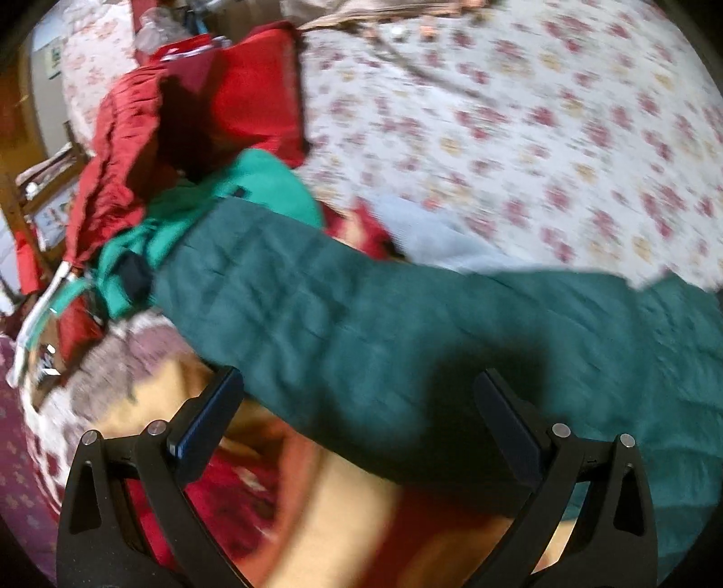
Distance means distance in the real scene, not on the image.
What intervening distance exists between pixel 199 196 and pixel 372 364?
27.1 cm

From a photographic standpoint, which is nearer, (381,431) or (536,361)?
(536,361)

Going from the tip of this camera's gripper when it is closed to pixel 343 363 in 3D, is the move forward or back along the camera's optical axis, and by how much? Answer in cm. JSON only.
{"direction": "forward", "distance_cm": 5.3}

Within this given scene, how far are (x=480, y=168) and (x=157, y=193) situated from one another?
38.6 centimetres

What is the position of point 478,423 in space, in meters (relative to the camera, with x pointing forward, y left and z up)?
(0.137, -0.069, -0.072)

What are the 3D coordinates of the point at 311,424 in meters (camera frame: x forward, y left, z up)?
(0.170, 0.031, -0.085)

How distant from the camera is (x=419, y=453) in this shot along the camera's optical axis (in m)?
0.145

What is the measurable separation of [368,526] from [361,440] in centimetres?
6.5

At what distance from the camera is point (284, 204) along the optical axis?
0.271 metres

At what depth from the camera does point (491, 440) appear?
13.0cm

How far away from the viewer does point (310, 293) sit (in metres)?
0.204

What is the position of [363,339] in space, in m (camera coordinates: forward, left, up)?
(0.190, -0.003, -0.030)

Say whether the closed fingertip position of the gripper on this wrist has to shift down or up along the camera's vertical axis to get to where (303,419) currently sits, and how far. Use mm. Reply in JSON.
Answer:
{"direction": "down", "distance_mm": 48}

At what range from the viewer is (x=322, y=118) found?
377 millimetres

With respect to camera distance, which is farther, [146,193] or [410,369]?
[146,193]

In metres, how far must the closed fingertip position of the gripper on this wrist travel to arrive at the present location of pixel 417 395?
0.052

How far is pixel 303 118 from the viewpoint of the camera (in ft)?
1.296

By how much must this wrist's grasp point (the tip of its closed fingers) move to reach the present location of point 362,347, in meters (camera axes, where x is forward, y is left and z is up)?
(0.057, -0.003, 0.001)

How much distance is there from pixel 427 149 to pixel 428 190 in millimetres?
55

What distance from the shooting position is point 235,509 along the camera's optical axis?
0.138 meters

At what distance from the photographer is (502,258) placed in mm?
223

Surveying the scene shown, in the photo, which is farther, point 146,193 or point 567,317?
point 146,193

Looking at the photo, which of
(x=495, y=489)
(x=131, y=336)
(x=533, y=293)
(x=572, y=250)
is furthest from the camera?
(x=572, y=250)

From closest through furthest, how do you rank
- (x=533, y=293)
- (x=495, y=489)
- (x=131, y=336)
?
1. (x=495, y=489)
2. (x=533, y=293)
3. (x=131, y=336)

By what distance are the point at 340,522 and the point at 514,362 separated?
0.152 meters

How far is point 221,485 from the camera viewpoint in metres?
0.147

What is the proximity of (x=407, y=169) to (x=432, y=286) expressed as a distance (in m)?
0.198
